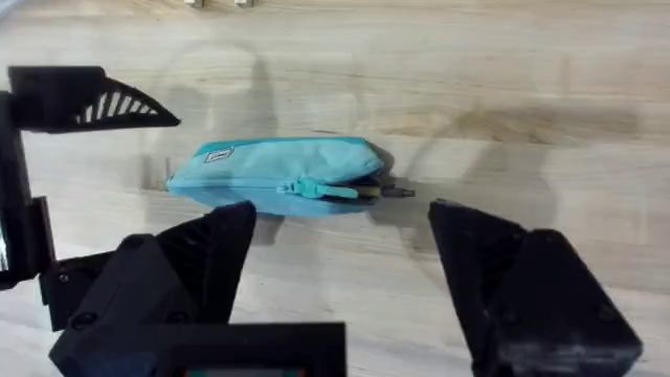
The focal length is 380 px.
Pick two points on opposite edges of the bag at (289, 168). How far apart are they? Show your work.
True span ≈ 8.5 cm
Edges: (289, 138), (289, 215)
Span in the image = 215 - 138 = 77 px
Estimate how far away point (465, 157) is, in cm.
40.5
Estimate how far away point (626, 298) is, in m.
0.37
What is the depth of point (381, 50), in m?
0.42
